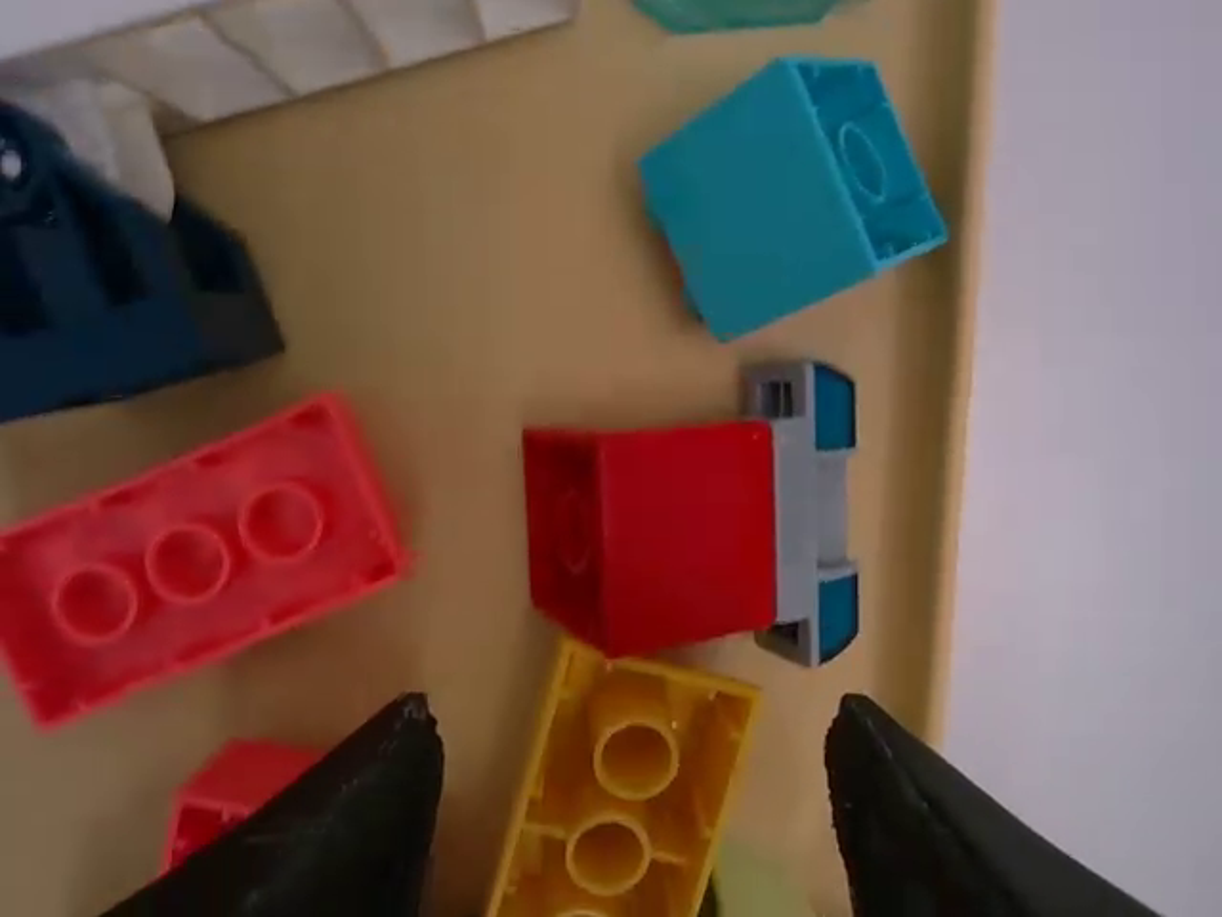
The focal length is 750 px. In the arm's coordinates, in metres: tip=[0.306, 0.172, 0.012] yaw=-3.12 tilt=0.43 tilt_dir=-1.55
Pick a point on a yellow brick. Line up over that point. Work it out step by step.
Yellow brick: at (634, 755)
Where the gripper would land: (630, 684)
Offset right in the picture ≈ 0.001 m
Offset up in the picture ≈ -0.012 m
Picture right, in the arm's axes = (cos(yaw), sin(yaw)) = (cos(-3.12), sin(-3.12)) = (-1.000, -0.022)
Picture up, in the arm's axes = (-sin(yaw), cos(yaw)) = (0.022, -1.000)
Move = offset right × picture right + offset up × picture up = 0.001 × (-1.000, -0.022) + (-0.012) × (0.022, -1.000) = (-0.001, 0.012) m
Target = tip + move = (0.306, 0.172) + (-0.001, 0.012) = (0.305, 0.184) m
Distance to move = √((-0.001)² + 0.012²) = 0.012 m
Lined up already (within 0.02 m)? 0.012 < 0.02, so yes
